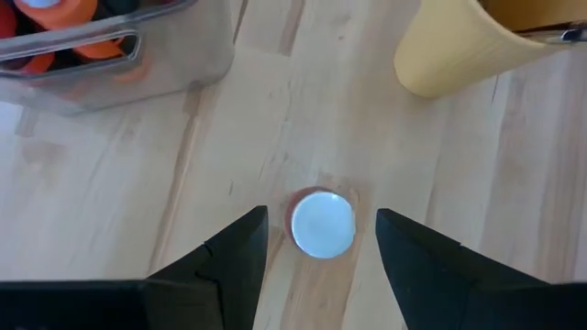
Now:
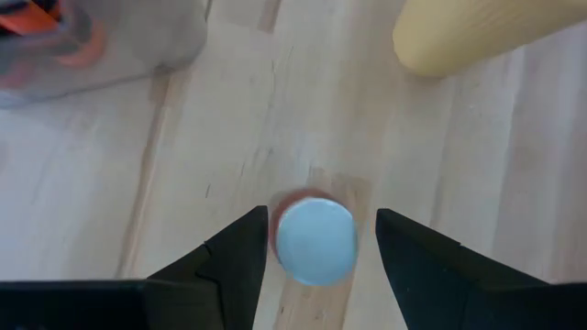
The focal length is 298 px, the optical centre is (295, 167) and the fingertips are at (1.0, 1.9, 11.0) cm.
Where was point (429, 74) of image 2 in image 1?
[425, 95]
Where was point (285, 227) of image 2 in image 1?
[300, 214]
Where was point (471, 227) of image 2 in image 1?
[462, 226]
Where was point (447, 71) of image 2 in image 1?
[440, 93]
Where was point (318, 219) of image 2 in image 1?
[324, 209]
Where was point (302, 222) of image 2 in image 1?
[311, 211]
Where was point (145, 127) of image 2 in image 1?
[179, 134]
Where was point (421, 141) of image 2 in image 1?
[417, 152]
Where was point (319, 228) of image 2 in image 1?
[326, 216]
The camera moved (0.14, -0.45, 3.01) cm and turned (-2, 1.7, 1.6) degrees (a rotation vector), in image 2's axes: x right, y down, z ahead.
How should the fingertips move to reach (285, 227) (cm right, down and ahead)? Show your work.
Same point in image 1: (300, 214)
Lens distortion: small
Corrected for the turn = (300, 214) rotated by (2, -1.7, -1.6) degrees = (292, 203)
Parallax in y = 203 − 227 = -24 px
Pixels from centre = 203 − 167 = 36 px
Depth = (focal length × move down − pixels from centre × move ahead) ÷ parallax = (298 × (-0.45) − 36 × 3.01) ÷ (-24) = (-134.1 − 108.36) ÷ (-24) = -242.46 ÷ (-24) = 10.1 cm
Right of the camera = (x − centre x) × depth ÷ focal length = (285 − 295) × 10.1 ÷ 298 = -0.3 cm
Down from the camera = (y − centre y) × depth ÷ focal length = (227 − 167) × 10.1 ÷ 298 = 2.0 cm
Offset = (right, down, depth) − fingertips = (-0.3, 2.0, 10.1) − (1.0, 1.9, 11.0) = (-1.3, 0.1, -0.9) cm
Would closing now pinch that exact spot? yes
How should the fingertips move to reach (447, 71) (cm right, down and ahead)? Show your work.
Same point in image 1: (440, 93)
Lens distortion: small
Corrected for the turn = (440, 93) rotated by (2, -1.7, -1.6) degrees = (428, 79)
Parallax in x = 428 − 447 = -19 px
Pixels from centre = 428 − 295 = 133 px
Depth = (focal length × move right − pixels from centre × move ahead) ÷ parallax = (298 × 0.14 − 133 × 3.01) ÷ (-19) = (41.72 − 400.33) ÷ (-19) = -358.61 ÷ (-19) = 18.9 cm
Right of the camera = (x − centre x) × depth ÷ focal length = (447 − 295) × 18.9 ÷ 298 = 9.6 cm
Down from the camera = (y − centre y) × depth ÷ focal length = (71 − 167) × 18.9 ÷ 298 = -6.1 cm
Offset = (right, down, depth) − fingertips = (9.6, -6.1, 18.9) − (1.0, 1.9, 11.0) = (8.6, -8.0, 7.9) cm
Would closing now pinch that exact spot? no
